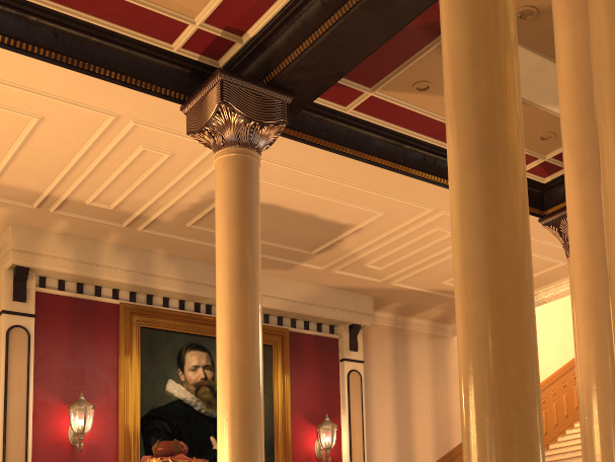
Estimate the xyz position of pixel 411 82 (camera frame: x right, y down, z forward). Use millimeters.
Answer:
(873, -1229, 7976)

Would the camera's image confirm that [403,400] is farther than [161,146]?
Yes

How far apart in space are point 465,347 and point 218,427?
3244mm

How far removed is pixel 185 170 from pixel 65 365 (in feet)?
10.1

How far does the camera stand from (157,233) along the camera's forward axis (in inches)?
438

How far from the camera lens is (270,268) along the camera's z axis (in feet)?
40.7

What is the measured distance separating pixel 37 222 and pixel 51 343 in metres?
1.43

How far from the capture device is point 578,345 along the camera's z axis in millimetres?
4282

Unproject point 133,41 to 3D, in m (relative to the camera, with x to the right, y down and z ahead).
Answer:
(-1.33, -1.38, 7.39)

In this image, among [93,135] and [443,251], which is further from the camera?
[443,251]

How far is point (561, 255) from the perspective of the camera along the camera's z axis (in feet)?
39.9

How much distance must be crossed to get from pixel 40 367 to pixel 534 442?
8.42m

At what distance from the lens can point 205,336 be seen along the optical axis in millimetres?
12149

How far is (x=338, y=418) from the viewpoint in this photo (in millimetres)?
12930

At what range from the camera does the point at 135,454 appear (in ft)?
36.0

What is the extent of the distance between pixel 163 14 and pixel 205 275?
540 centimetres

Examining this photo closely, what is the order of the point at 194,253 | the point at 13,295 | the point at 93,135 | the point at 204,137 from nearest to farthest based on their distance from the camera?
the point at 204,137, the point at 93,135, the point at 13,295, the point at 194,253

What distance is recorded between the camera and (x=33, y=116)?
864cm

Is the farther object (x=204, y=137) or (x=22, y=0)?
(x=204, y=137)

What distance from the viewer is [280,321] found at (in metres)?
13.0

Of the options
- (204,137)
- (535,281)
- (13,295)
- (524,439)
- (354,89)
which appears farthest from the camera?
(535,281)

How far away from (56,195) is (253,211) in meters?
3.81

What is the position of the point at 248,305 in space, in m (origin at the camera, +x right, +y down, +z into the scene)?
(-0.45, 0.56, 6.79)
